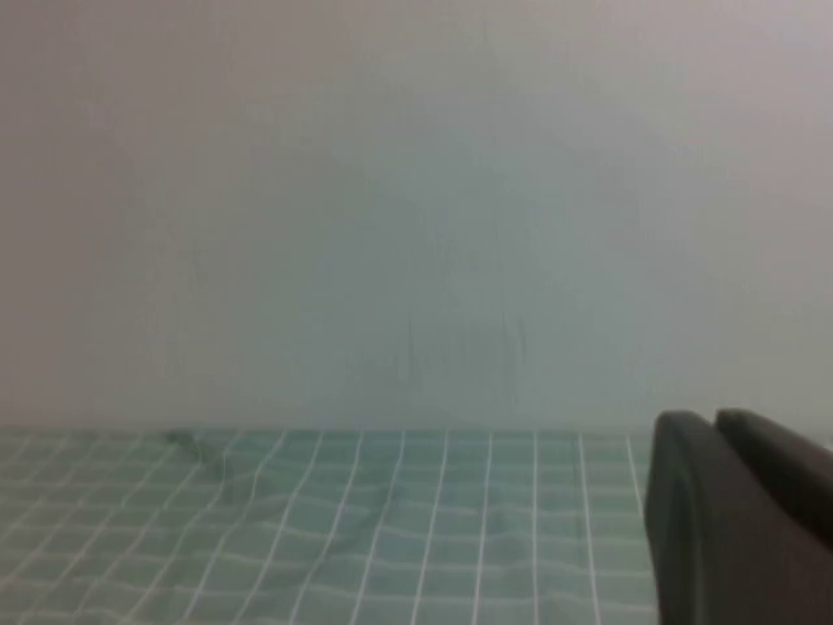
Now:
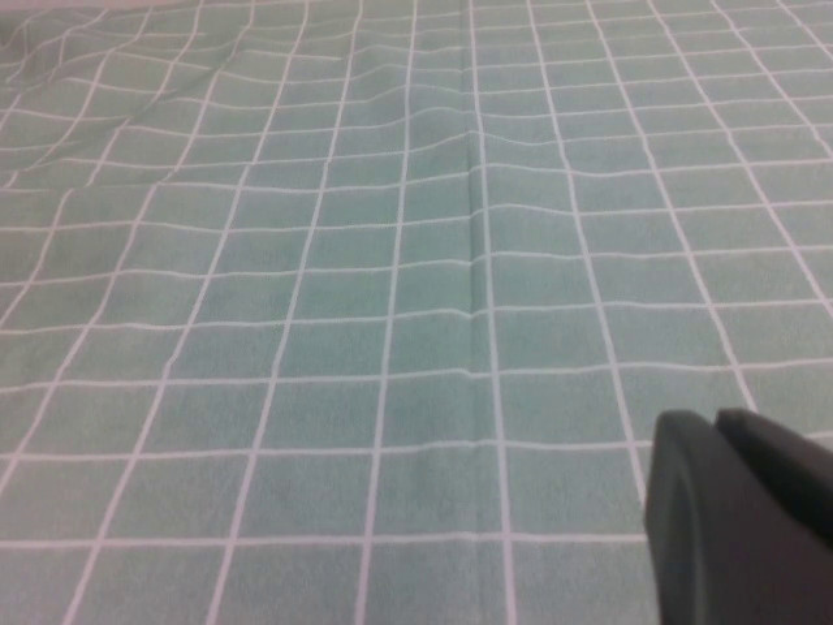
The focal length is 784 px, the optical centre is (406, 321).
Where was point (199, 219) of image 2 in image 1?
out of view
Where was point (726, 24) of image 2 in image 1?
hidden
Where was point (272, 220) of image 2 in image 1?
out of view
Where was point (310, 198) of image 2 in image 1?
out of view
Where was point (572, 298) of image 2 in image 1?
out of view
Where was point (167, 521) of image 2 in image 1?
out of view
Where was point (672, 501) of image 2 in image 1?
on the gripper
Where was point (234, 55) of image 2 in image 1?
[390, 501]
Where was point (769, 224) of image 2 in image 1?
out of view
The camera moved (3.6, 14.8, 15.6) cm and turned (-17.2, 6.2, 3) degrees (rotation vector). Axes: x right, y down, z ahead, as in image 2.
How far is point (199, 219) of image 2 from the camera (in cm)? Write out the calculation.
Same point in image 1: out of view, so can't triangulate
Depth by eye ≈ 42.2 cm
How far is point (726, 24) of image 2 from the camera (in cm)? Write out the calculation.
Same point in image 1: hidden, so can't triangulate
Depth by eye ≈ 56.5 cm
